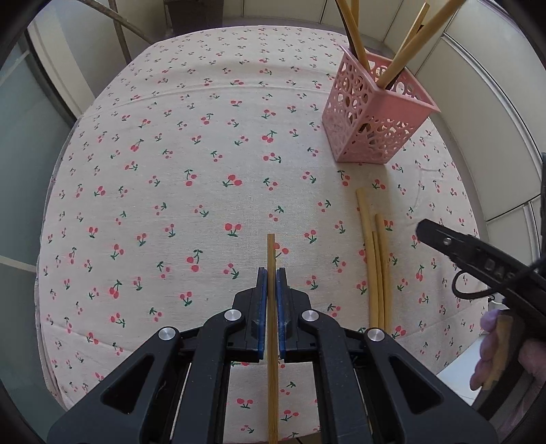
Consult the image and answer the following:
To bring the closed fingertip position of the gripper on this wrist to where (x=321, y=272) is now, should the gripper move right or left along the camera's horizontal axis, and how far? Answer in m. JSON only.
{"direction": "right", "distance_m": 0.042}

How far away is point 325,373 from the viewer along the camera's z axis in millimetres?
46

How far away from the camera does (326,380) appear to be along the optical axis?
0.04 m

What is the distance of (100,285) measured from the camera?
0.15m

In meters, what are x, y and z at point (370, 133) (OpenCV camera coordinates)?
(0.088, -0.080, 0.163)

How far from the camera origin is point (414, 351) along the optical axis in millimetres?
154

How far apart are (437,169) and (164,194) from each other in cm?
35.1

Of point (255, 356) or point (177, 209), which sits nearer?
point (255, 356)

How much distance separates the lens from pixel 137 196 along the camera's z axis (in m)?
0.17

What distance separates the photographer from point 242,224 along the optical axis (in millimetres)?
178

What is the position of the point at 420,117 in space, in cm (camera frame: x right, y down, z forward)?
(12.8, -9.2, 13.2)

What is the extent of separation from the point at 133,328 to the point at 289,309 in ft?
0.51

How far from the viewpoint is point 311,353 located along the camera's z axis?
61 millimetres

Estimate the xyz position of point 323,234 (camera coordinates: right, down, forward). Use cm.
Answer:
(4.5, 1.0, 18.4)

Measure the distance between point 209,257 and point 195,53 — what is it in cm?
33.4

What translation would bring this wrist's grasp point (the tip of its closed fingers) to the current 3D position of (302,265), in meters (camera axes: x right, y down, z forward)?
(0.025, 0.001, 0.043)

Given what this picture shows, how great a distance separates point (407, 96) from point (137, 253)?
26.0 cm

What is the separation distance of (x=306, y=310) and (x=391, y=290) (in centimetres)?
14.1

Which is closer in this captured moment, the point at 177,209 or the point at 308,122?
the point at 177,209

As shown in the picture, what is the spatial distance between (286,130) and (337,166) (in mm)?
68

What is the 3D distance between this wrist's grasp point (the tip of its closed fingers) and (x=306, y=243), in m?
0.06

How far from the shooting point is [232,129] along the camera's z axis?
0.682ft

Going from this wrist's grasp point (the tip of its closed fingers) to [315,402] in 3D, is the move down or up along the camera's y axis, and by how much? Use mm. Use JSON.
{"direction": "down", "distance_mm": 126}

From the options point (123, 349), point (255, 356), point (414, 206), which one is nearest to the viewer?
point (255, 356)

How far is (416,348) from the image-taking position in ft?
0.51

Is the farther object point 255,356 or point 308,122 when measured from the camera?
point 308,122

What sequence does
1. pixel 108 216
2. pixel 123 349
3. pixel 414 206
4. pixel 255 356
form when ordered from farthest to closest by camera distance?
pixel 414 206 → pixel 108 216 → pixel 123 349 → pixel 255 356
